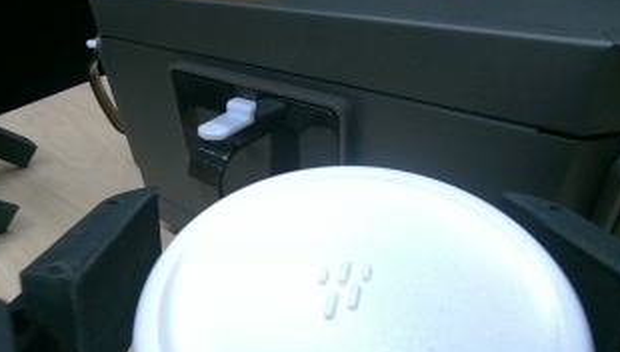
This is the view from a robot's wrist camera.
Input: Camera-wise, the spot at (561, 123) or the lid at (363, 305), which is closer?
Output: The lid at (363, 305).
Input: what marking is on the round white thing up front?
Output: It has a small cluster of raised oval bumps, three in a row with two below.
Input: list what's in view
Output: A round white object, dark gripper fingers, and a dark grey box with a glossy black panel and a white lever, on a light wood table.
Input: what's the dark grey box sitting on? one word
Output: Table
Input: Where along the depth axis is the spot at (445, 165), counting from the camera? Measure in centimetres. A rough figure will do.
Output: ~14 cm.
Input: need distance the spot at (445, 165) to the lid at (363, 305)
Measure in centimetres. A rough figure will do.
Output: ~9 cm.
